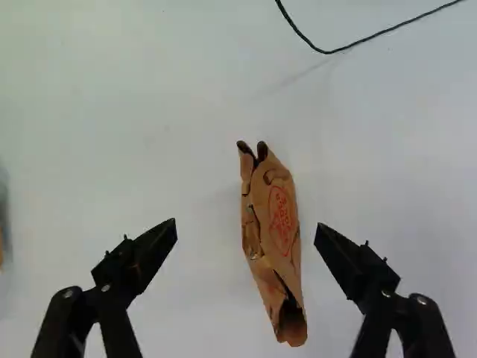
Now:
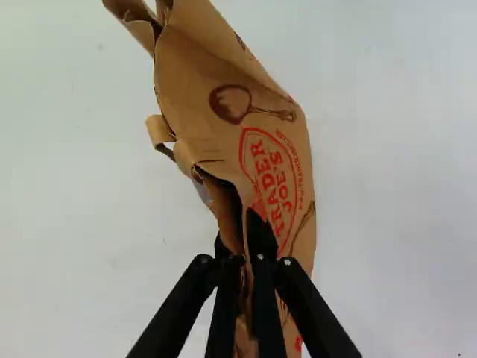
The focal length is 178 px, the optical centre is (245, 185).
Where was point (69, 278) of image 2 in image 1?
hidden
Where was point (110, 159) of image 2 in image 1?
[166, 196]
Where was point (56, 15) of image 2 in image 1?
[136, 104]
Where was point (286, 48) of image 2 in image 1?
[280, 132]
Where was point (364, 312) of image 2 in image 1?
[338, 309]
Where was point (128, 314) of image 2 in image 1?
[167, 308]
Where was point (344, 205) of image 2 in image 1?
hidden
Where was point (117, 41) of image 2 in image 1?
[177, 124]
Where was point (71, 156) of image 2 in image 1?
[140, 194]
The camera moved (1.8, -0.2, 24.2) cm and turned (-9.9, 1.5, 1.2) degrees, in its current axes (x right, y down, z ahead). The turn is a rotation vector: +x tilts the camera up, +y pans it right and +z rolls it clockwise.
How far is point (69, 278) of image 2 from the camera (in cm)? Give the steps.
In image 1: hidden, so can't triangulate
Depth by eye ≈ 47.6 cm
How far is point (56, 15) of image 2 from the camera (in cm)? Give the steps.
In image 1: (136, 104)
Lens distortion: too large to triangulate
Depth by eye ≈ 47.1 cm
